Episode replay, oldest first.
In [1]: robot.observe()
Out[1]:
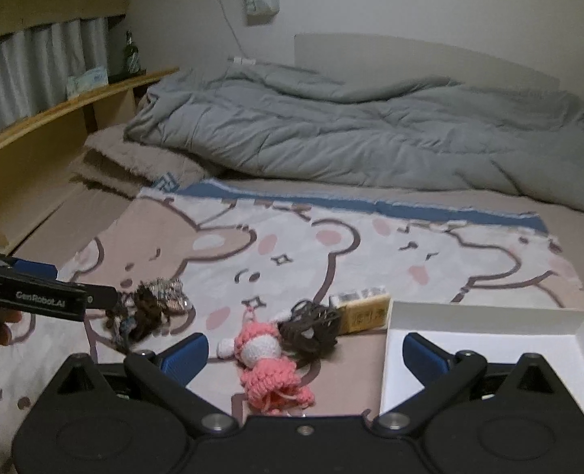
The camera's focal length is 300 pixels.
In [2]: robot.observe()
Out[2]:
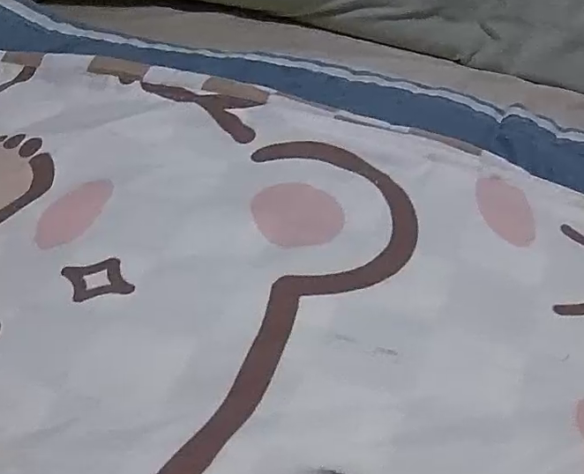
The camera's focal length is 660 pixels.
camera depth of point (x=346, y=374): 24.0 centimeters
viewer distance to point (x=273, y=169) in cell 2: 32.7 centimeters
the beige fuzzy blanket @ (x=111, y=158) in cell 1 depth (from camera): 72.7 centimeters
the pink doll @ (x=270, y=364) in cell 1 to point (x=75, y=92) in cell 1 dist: 118.1 centimeters
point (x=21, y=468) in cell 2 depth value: 20.4 centimeters
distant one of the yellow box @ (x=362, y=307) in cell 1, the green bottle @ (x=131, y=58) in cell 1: the green bottle
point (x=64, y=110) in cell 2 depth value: 36.8 centimeters
